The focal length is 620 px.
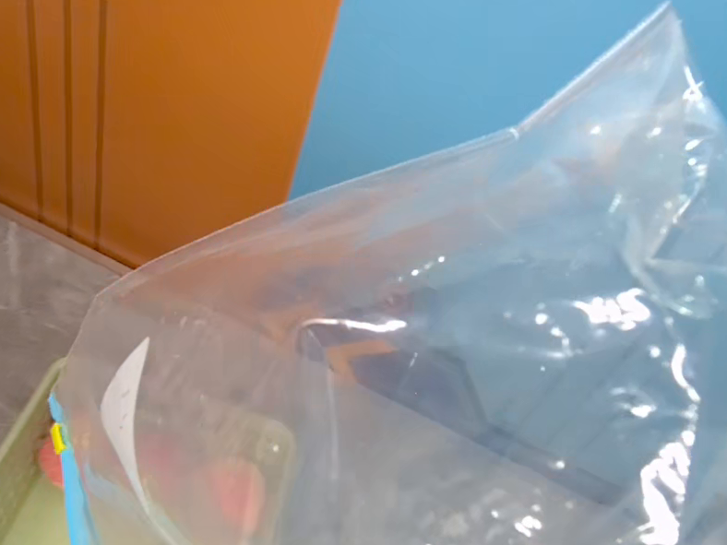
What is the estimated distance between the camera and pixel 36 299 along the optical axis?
63.8 cm

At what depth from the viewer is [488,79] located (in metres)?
0.509

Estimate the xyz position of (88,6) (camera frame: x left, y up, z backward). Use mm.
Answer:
(245, 216, -573)

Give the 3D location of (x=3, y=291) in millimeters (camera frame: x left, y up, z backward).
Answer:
(370, -21, -631)

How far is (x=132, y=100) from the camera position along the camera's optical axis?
2.005 feet

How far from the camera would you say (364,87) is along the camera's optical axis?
1.770 ft

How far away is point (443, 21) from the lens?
19.49 inches

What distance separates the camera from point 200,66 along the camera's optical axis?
57.2 centimetres

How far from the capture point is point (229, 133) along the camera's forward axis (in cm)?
59.9

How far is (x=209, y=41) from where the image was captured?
0.557m

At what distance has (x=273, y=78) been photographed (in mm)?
558

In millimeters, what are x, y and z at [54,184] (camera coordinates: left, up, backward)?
(345, 88, -699)
